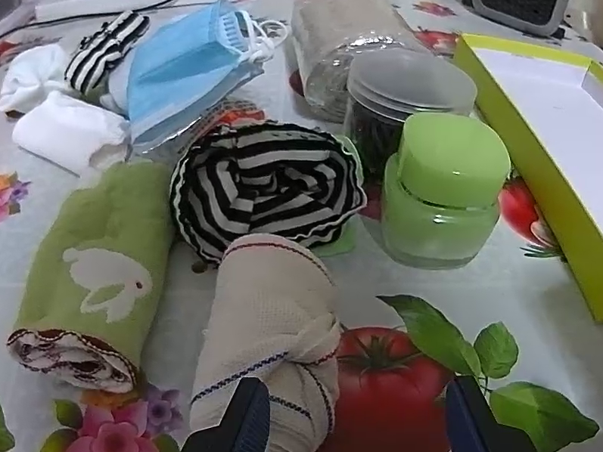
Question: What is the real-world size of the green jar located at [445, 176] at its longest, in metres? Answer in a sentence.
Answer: The actual length of the green jar located at [445, 176] is close to 0.073m.

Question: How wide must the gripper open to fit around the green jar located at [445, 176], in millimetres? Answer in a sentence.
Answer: Measured across, the green jar located at [445, 176] comes to 52mm.

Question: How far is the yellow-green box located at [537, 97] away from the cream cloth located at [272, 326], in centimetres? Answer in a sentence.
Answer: The actual distance between the yellow-green box located at [537, 97] and the cream cloth located at [272, 326] is close to 33.3cm.

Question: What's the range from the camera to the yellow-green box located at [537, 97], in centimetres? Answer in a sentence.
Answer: The z-distance from the camera to the yellow-green box located at [537, 97] is 36.3cm.

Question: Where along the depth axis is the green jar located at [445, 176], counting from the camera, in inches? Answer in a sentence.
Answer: Looking through the camera, the green jar located at [445, 176] is about 7.2in away.

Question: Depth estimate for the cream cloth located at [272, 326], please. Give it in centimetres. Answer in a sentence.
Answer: The depth of the cream cloth located at [272, 326] is 14.2cm.

